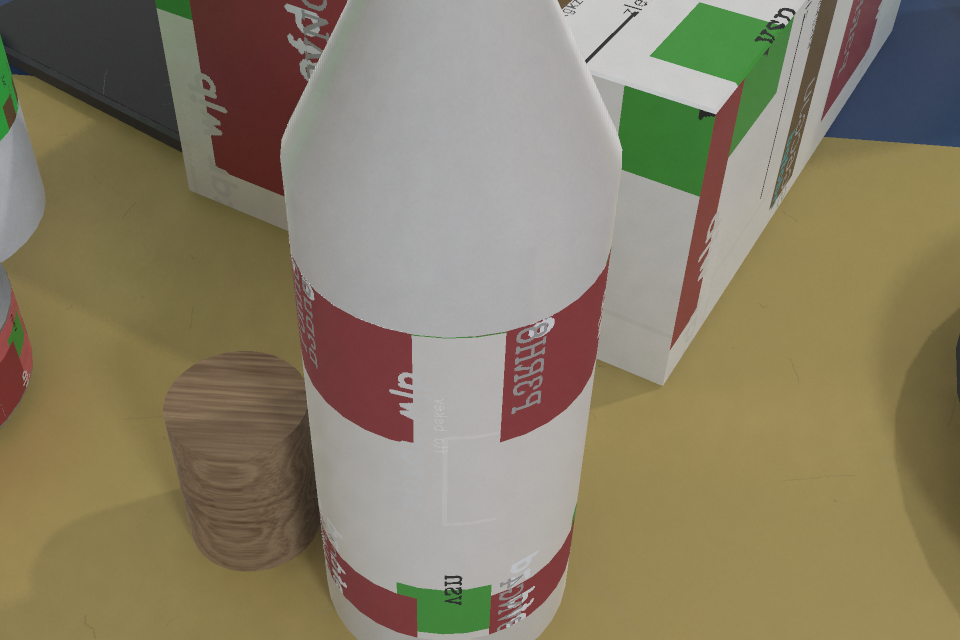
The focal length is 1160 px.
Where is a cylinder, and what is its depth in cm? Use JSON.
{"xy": [244, 459], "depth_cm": 27.4}
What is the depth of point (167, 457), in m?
0.331
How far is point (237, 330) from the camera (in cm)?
37.0
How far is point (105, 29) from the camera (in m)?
0.488
